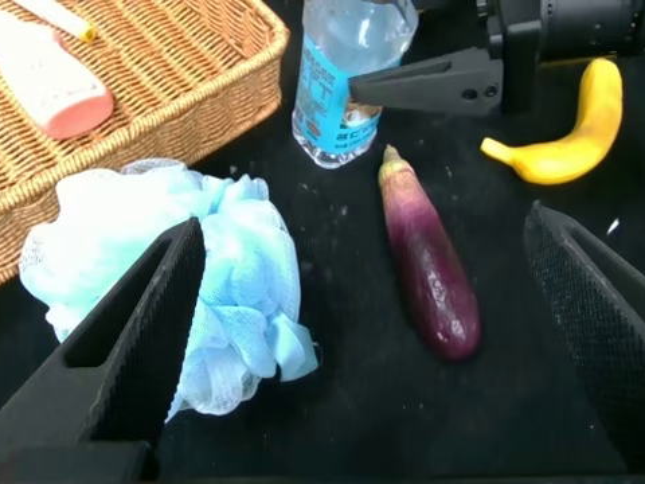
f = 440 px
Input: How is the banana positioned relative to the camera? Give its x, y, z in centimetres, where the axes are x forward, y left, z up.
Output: (35.4, -18.5, 6.4)
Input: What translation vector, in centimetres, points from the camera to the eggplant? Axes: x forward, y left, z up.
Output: (28.0, -7.0, -3.2)
